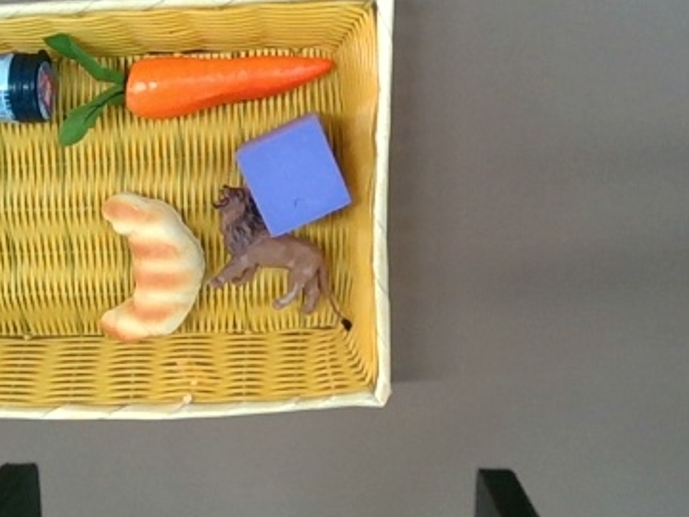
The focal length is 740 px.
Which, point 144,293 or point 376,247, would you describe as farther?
point 144,293

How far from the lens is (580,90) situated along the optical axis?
53.9 centimetres

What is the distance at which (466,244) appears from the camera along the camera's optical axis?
0.57 m

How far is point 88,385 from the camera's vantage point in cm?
55.5

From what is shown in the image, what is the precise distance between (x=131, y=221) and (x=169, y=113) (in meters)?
0.08

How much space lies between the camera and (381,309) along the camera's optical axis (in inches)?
20.28

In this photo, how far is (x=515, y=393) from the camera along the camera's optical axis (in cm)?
61.5

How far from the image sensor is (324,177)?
1.595ft

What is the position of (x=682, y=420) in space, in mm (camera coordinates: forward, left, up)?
(626, -277, -132)

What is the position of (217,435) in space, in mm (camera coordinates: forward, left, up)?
(622, 106, -147)

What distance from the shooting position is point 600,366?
0.61 metres

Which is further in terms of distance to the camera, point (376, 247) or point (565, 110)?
point (565, 110)

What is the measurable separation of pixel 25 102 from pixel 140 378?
21.7cm

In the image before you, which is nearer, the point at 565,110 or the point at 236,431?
the point at 565,110

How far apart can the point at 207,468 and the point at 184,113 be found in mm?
302

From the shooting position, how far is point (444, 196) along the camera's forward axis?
0.56 m

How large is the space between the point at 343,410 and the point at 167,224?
214mm

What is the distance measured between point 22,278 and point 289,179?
9.52 inches

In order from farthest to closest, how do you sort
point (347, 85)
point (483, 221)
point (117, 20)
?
point (483, 221)
point (347, 85)
point (117, 20)

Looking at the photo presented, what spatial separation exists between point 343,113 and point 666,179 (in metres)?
0.25

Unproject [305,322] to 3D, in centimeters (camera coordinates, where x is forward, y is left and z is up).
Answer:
(58.0, 3.1, -4.9)

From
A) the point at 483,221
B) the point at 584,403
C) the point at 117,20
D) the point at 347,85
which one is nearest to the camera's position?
the point at 117,20

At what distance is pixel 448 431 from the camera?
625mm
